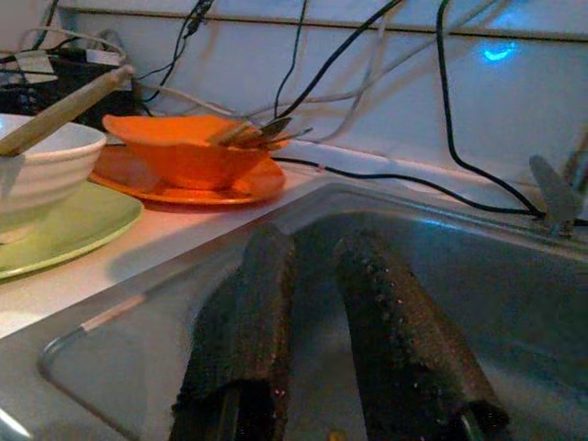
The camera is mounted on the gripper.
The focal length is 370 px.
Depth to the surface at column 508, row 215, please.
43.7 centimetres
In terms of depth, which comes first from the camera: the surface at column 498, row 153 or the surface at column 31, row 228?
the surface at column 31, row 228
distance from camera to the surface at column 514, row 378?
39.9 centimetres
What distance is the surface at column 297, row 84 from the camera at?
52.4 centimetres
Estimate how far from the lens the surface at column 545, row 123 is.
41.2 centimetres
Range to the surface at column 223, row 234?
30.5 centimetres
